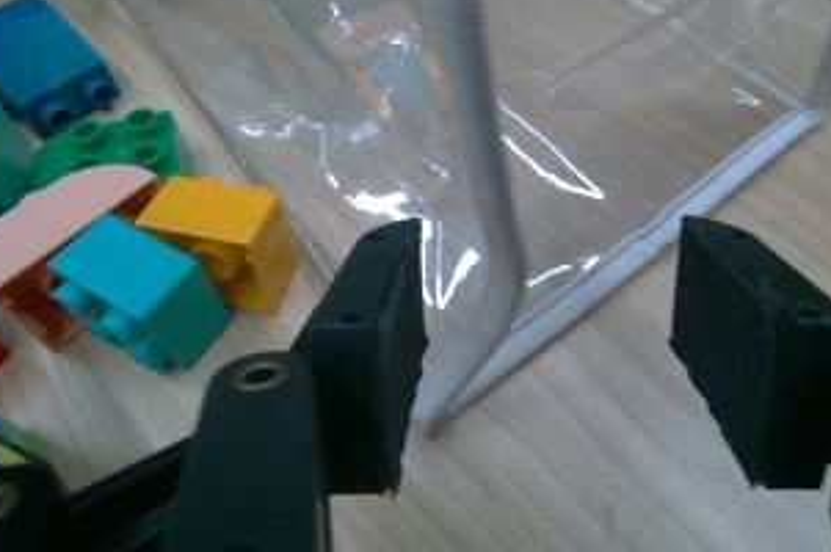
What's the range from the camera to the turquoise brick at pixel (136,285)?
14.8 centimetres
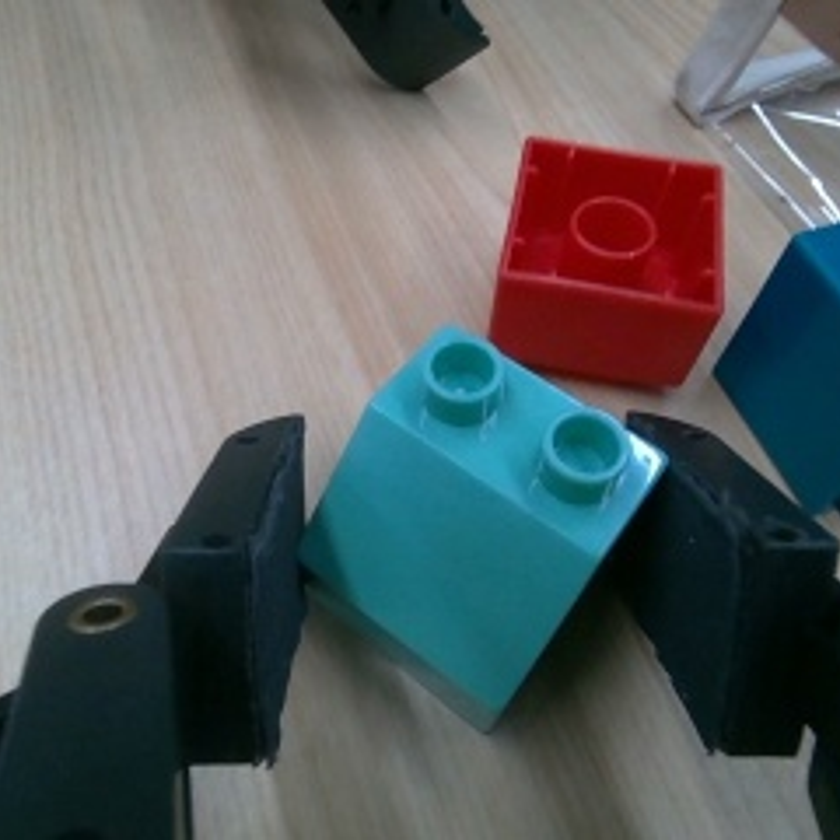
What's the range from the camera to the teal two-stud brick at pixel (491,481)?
7.4 centimetres
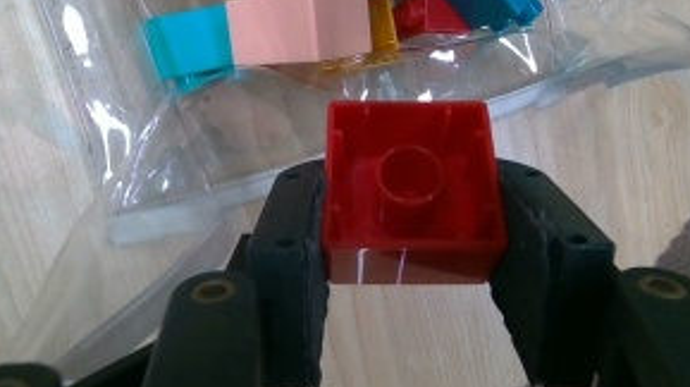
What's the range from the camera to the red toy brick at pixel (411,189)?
9.4 centimetres
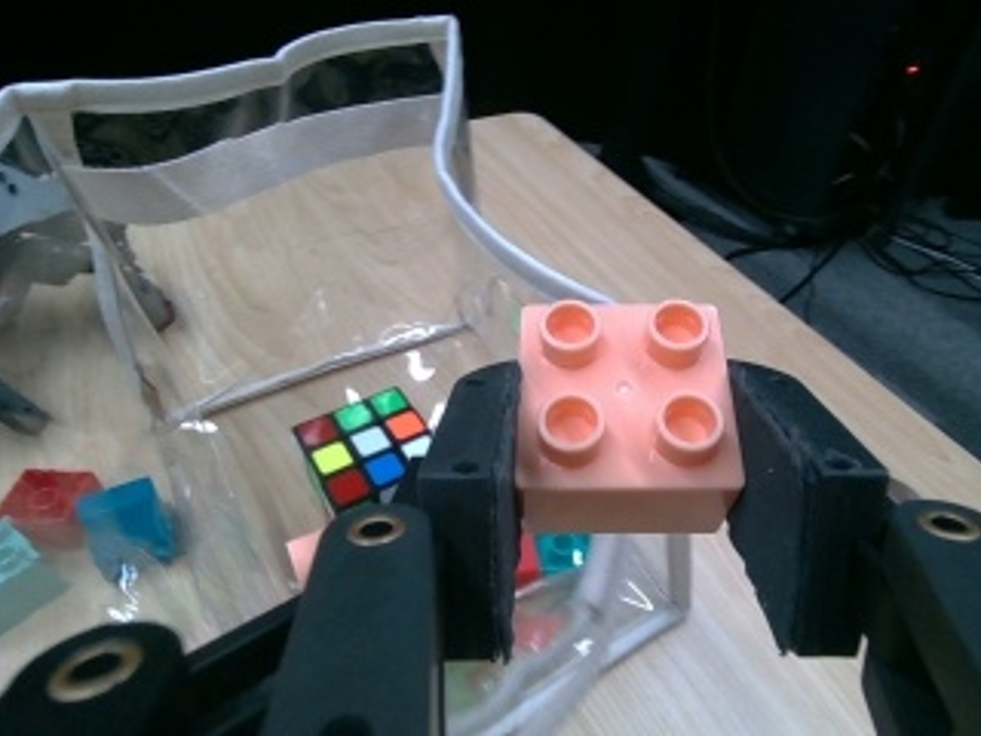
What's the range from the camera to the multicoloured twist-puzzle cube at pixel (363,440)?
31.5 centimetres
